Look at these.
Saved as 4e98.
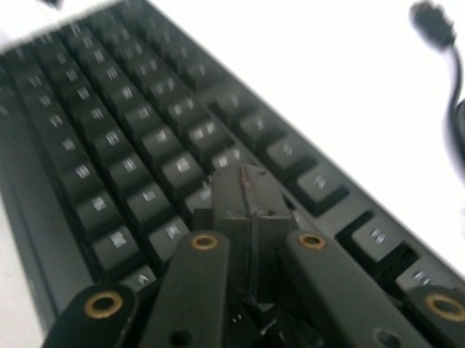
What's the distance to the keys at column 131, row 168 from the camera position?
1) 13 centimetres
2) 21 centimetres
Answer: 1
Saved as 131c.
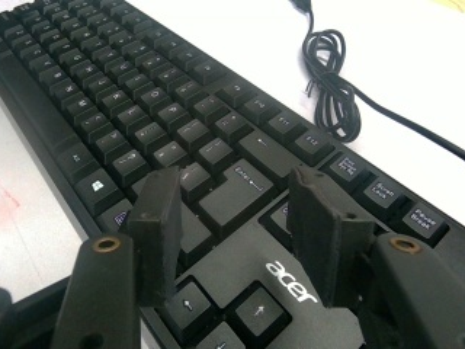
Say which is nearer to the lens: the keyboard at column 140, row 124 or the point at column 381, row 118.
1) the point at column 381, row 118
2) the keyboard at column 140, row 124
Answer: 2
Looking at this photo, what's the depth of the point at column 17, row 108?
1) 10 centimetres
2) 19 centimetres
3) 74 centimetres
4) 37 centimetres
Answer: 2
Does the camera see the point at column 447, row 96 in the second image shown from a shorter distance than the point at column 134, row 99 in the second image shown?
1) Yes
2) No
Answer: 2
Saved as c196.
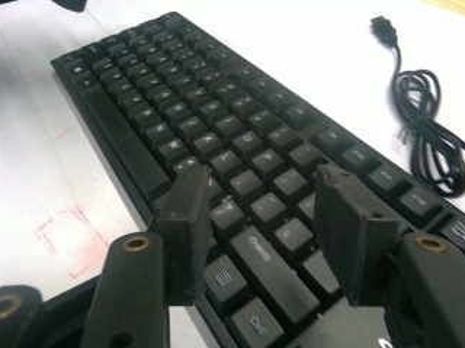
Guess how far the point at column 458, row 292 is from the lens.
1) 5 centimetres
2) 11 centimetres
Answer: 1
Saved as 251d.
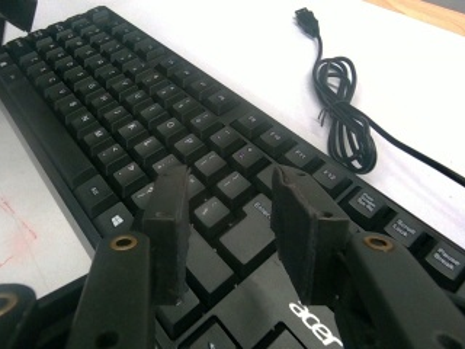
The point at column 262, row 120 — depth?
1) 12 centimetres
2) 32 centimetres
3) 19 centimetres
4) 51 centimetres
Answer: 3
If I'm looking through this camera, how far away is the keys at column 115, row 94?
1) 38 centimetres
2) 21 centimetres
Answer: 2
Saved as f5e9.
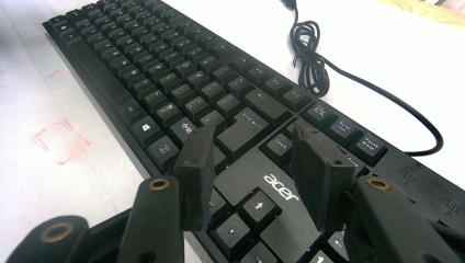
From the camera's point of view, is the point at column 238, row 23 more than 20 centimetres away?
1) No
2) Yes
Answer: 2
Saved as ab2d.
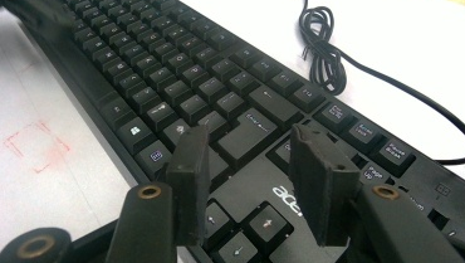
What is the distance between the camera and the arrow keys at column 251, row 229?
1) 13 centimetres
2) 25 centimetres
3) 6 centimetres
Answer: 1
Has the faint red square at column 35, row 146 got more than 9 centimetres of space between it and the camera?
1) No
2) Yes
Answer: 2
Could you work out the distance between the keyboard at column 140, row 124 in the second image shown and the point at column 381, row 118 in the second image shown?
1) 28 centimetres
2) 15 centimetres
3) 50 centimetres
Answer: 2
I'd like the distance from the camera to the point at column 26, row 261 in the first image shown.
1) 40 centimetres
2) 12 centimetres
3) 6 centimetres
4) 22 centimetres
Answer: 2
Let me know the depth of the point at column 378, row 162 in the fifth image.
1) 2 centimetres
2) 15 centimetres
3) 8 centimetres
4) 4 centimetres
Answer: 2
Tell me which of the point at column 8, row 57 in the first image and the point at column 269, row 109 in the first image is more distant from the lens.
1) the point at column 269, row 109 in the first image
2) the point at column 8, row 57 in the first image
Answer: 2
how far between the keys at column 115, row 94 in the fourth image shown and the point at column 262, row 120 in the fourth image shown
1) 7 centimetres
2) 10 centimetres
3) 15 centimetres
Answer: 2
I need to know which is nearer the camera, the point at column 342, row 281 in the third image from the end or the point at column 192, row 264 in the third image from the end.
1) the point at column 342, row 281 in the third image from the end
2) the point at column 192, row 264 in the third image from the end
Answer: 1
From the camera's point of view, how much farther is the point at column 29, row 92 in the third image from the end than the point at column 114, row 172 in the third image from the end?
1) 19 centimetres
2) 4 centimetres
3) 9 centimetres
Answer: 2
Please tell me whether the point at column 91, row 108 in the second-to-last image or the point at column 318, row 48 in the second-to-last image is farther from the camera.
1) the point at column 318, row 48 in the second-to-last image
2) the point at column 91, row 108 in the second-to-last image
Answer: 1
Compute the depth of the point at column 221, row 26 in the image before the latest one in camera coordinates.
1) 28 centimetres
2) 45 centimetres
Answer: 1
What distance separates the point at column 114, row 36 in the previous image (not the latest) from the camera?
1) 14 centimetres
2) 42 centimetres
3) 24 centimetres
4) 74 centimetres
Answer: 3
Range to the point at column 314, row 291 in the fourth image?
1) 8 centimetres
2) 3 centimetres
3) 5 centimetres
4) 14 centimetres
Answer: 1
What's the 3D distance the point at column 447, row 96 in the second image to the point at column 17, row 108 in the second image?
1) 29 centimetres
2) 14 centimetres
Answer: 1
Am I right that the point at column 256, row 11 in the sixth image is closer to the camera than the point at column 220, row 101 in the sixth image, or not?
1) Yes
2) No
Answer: 2
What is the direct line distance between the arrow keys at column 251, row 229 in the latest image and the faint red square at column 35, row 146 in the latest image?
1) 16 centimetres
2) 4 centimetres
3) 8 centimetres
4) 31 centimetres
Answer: 1
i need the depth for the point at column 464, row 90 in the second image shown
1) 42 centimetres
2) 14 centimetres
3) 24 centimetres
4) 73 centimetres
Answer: 3
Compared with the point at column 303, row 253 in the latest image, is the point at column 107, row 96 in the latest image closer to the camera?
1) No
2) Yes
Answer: 1
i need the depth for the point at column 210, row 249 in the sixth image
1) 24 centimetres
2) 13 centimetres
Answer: 2
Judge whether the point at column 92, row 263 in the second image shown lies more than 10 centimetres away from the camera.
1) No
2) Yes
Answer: 1
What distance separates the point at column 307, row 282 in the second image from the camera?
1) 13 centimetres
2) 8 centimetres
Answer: 1
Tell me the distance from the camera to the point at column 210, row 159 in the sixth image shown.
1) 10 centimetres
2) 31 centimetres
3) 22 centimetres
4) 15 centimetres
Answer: 4
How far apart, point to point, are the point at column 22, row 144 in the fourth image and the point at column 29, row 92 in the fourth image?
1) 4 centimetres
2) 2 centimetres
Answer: 1
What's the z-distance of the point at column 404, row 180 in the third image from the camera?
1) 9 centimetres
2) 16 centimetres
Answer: 2
